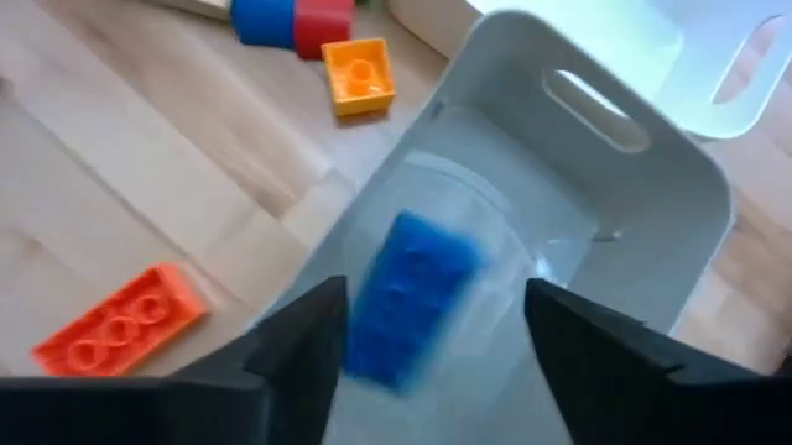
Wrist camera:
Going by the picture, should the orange block near (150, 310) be shifted left or right to make it less off-centre?
right

To avoid crossing, the arm entering from the image's right edge should take which object, the small yellow square plastic block near (355, 57) or the orange block near (150, 310)?
the small yellow square plastic block

Panning which way, left or right, would bring the blue block near (267, 31) through the centre of the view before it exits?
left

Should the operator aim the camera further left or right to frame the blue block near (267, 31) in the middle?
left

